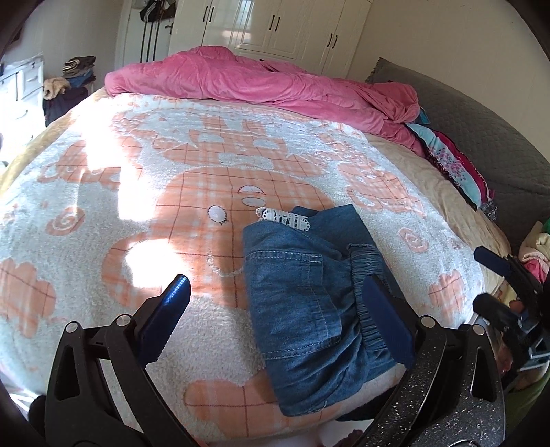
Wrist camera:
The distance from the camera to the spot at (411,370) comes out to 4.1cm.
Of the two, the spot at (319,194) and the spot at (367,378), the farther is the spot at (319,194).
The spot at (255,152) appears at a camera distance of 42.5cm.
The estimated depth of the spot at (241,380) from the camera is 14.5cm.
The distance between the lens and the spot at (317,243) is 22.0cm.
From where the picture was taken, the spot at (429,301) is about 24.4cm away.
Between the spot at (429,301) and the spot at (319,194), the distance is 26.5cm.
